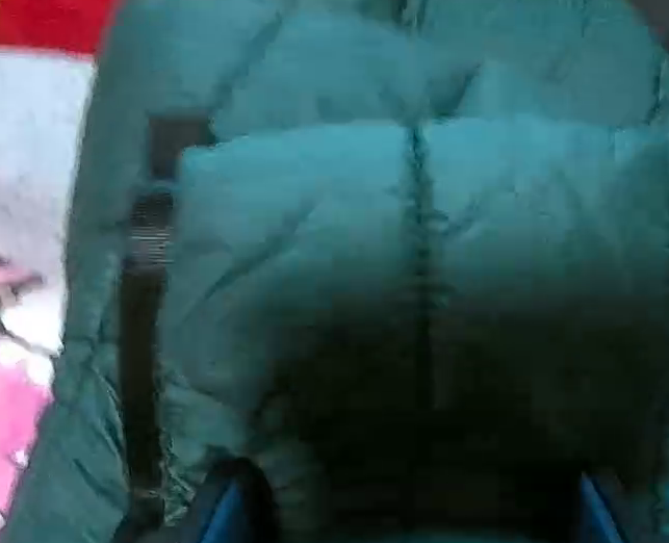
Question: So how far away from us is pixel <582, 314> in this picture?
Answer: 10.5 cm

Question: Would you say pixel <563, 300> lies more than 5 cm from where the camera is?
Answer: yes

Question: Work out whether pixel <220, 13> or pixel <541, 189> is the more distant one.
Answer: pixel <220, 13>

Question: Find the depth of pixel <521, 143>.
Answer: 11.3 cm

Question: Quick one: depth of pixel <410, 436>?
Answer: 10.7 cm

Question: Let me know the depth of pixel <477, 342>.
Answer: 10.5 cm

